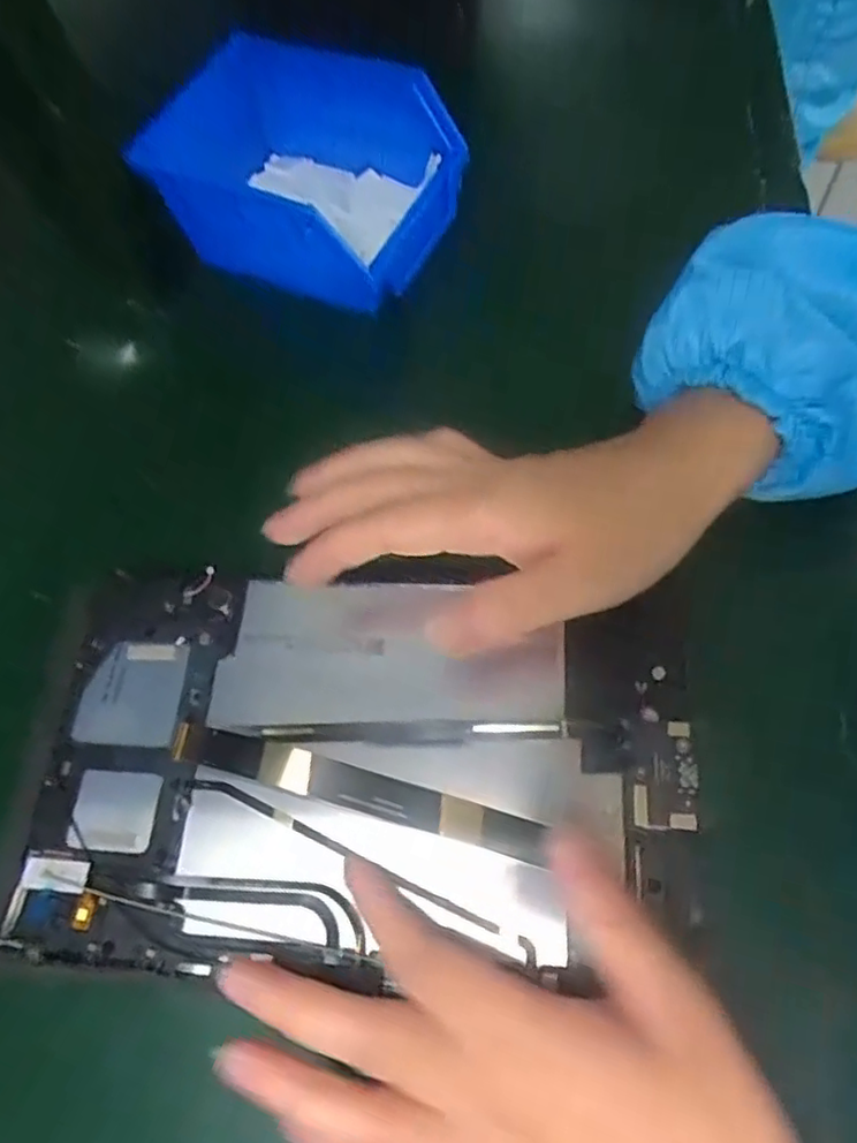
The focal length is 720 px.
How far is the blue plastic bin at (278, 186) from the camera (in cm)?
39.2
